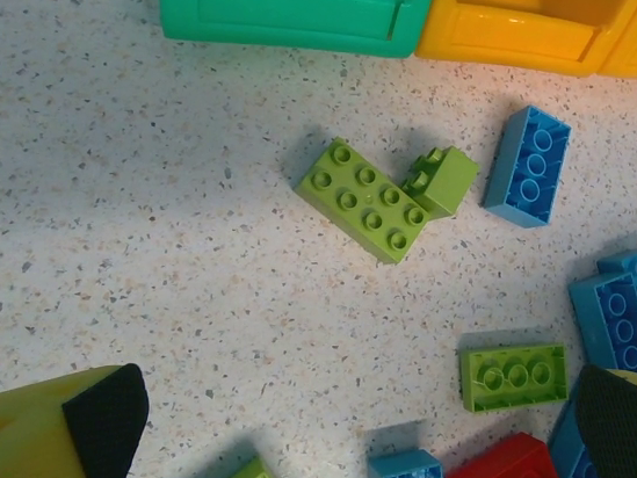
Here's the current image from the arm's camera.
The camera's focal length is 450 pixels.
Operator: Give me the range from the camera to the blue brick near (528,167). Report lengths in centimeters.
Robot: ~25.4 cm
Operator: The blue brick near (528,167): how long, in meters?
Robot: ~0.067 m
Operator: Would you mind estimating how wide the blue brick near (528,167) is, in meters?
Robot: ~0.038 m
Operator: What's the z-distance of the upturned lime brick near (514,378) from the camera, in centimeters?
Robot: ~25.3 cm
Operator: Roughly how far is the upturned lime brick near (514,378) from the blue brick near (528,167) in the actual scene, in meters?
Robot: ~0.119 m
